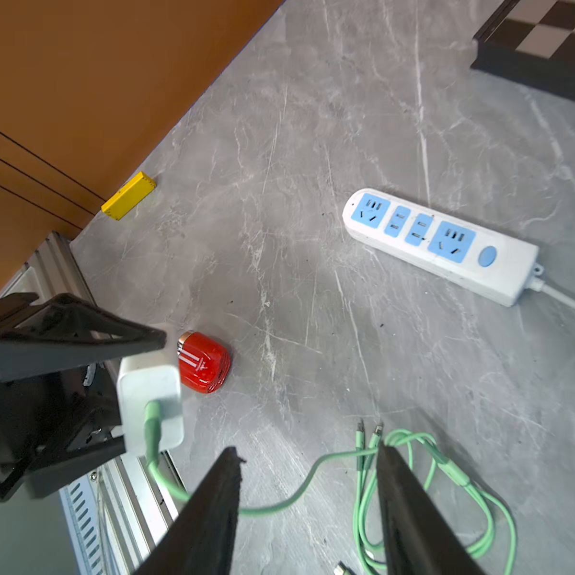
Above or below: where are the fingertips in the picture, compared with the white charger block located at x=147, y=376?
Below

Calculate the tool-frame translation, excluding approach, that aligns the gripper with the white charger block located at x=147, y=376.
Left by 9.0 centimeters and down by 3.5 centimeters

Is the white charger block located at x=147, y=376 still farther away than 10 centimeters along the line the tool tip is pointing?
No

